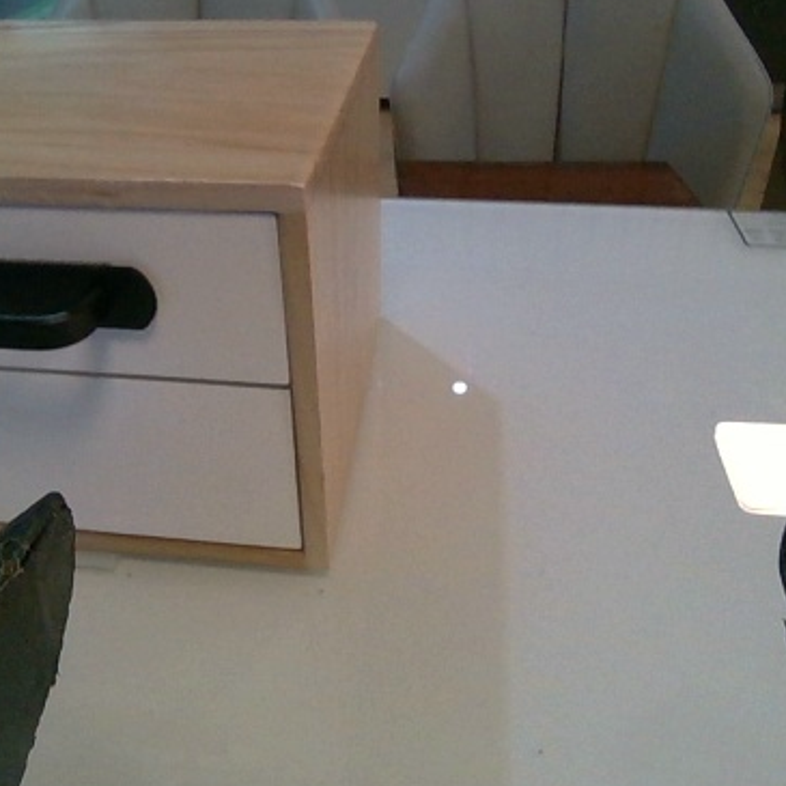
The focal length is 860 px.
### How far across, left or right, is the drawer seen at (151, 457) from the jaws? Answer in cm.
left: 10.4 centimeters

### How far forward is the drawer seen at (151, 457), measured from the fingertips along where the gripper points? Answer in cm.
24.3 centimeters

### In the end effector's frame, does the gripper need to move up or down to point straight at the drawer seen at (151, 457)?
down

